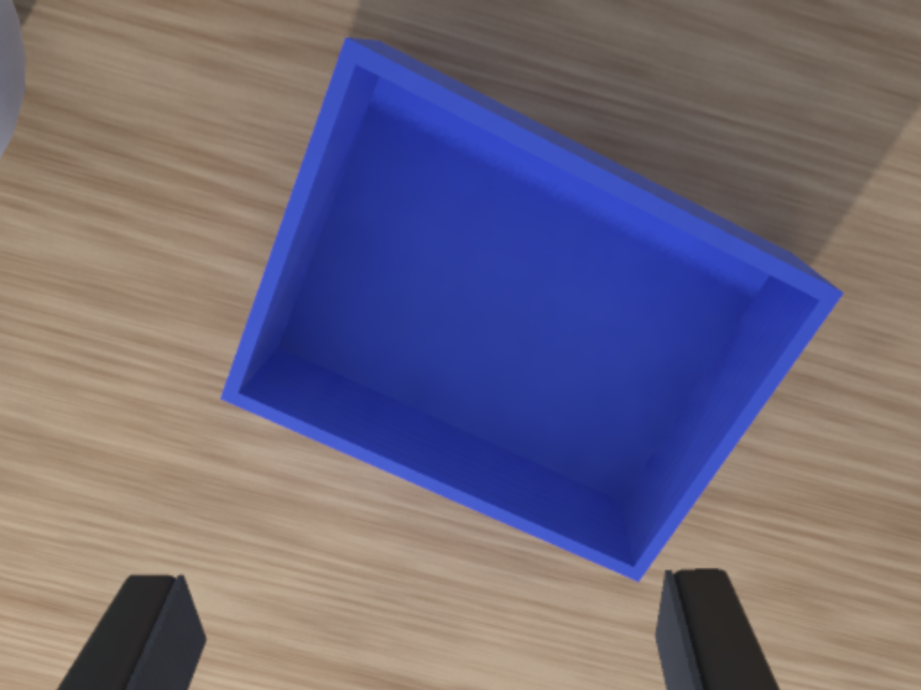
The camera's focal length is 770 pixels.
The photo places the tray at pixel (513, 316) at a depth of 18.2 centimetres.
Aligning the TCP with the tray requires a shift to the right.
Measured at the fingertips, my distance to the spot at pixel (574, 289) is 10.0 centimetres.
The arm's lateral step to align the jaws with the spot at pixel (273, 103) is 3.9 centimetres left.
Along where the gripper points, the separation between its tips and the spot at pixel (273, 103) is 11.0 centimetres.
